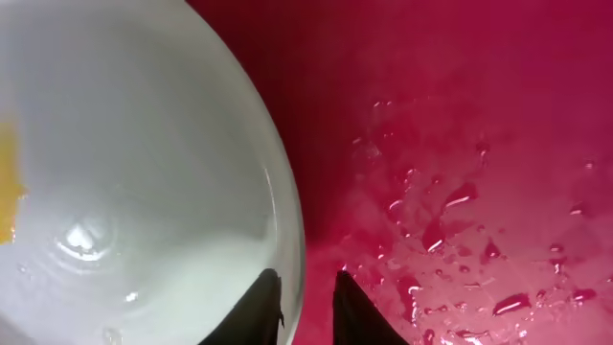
Need the left-right offset of the wet tray at <461, 126> wrt the fingertips. (in millimetres)
Answer: 51 to the right
Along the approach direction, how far must the gripper still advance to reach the plate at <124, 144> (millimetres)? Digits only.
Answer: 36
Does the ray from the fingers go within 30 mm of the plate at <124, 144>?
Answer: No.
Suppose you drive the end effector forward by 11 mm. Would you still come up short of the wet tray at <461, 126>?
Answer: Yes.
